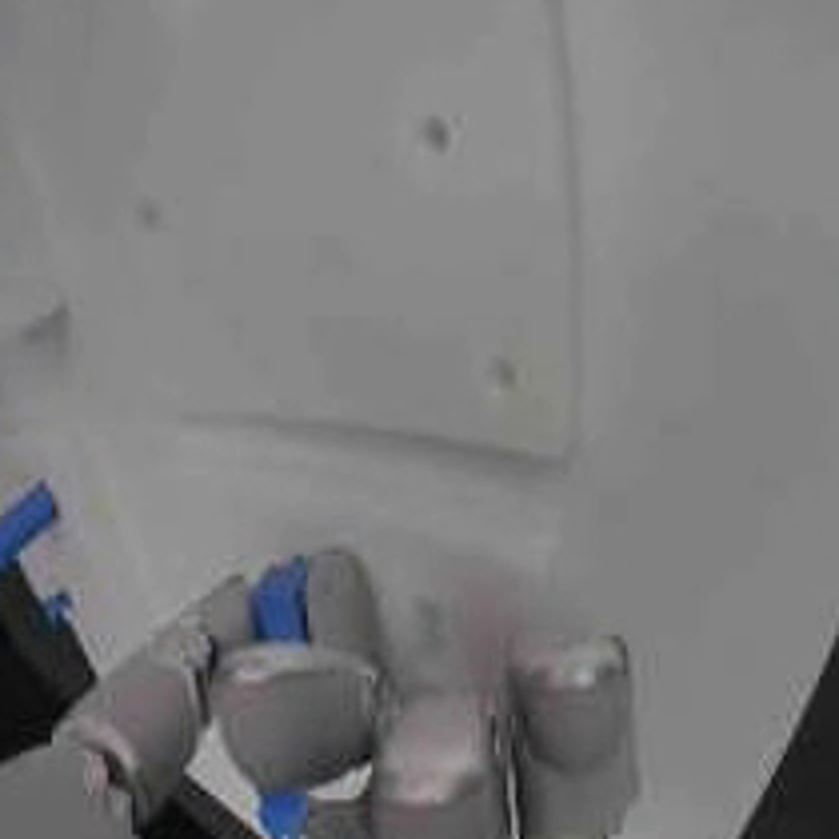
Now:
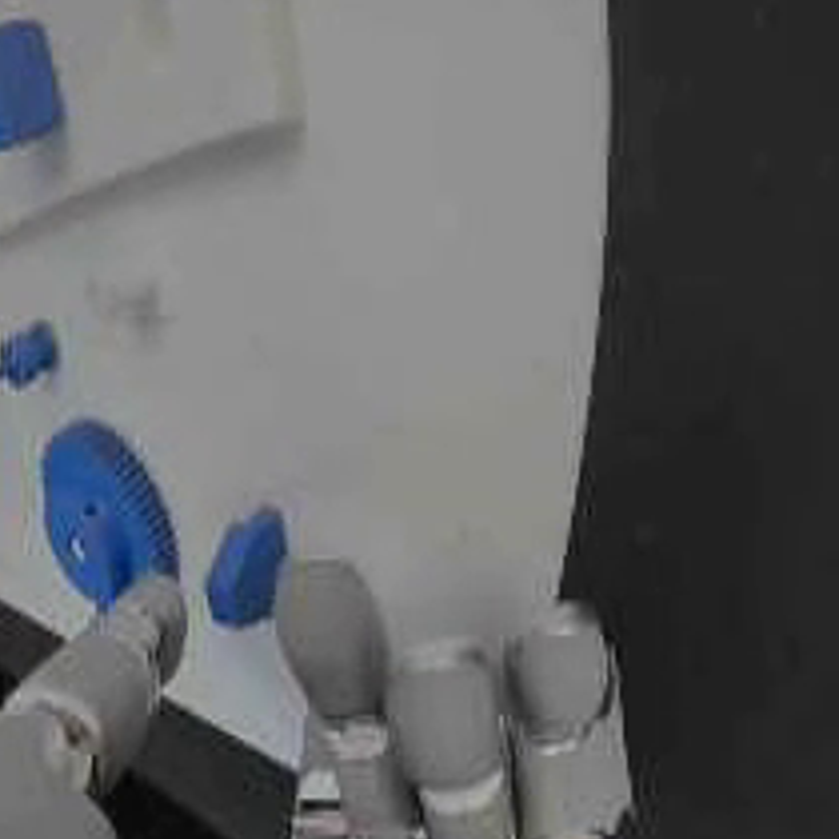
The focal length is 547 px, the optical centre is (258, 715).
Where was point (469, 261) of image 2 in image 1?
out of view
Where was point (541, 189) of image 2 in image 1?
out of view
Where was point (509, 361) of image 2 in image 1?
out of view
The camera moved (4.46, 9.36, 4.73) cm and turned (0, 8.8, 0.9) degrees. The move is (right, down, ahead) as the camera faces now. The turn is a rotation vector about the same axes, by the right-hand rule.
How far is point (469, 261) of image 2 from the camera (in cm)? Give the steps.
Same point in image 1: out of view, so can't triangulate
Estimated depth ≈ 8.4 cm
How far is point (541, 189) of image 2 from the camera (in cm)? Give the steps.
Same point in image 1: out of view, so can't triangulate
Estimated depth ≈ 6.8 cm
